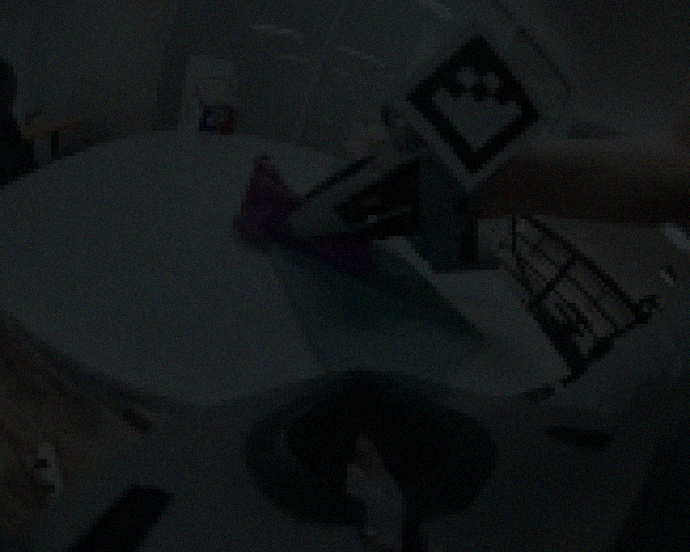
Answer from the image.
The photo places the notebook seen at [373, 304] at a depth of 17.0cm.
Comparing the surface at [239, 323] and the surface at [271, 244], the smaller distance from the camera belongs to the surface at [239, 323].
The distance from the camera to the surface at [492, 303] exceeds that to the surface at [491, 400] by 20.7cm.
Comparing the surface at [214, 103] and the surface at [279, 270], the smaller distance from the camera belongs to the surface at [279, 270].
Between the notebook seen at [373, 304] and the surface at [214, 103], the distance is 95.1cm.
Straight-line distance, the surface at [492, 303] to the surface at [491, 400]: 26.8cm.
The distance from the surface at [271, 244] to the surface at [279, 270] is 3.3cm.
